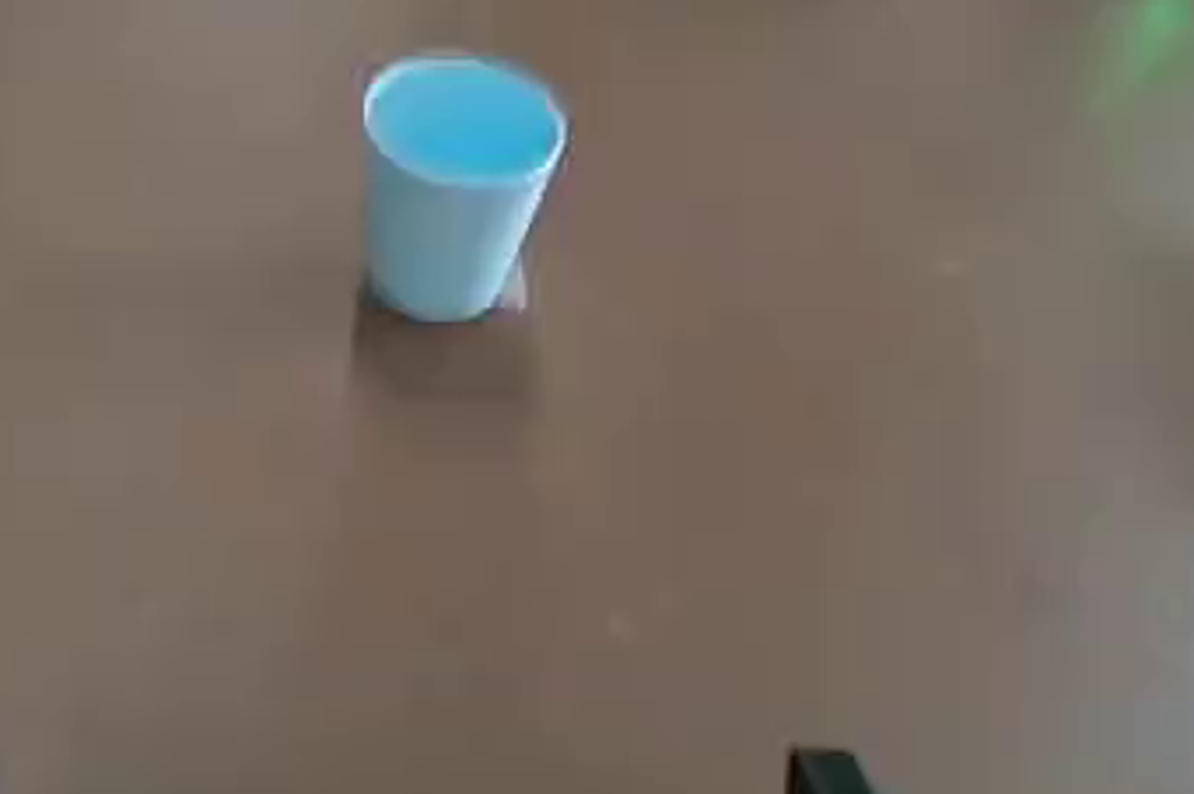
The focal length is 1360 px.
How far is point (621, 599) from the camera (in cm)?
47.5
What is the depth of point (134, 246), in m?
0.546
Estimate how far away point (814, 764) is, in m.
0.132
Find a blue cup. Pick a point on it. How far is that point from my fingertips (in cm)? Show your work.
Where the fingertips would meet: pixel (396, 767), depth: about 15.6 cm
Blue cup: pixel (467, 134), depth: about 54.2 cm
Ahead = object depth - fingertip depth = 54.2 - 15.6 = 38.6 cm
Right of the fingertips: about 0.8 cm
Down from the fingertips: about -12.7 cm
Total distance = sqrt(ahead^2 + right^2 + down^2) = sqrt(38.6^2 + 0.8^2 + (-12.7)^2) = 40.6 cm
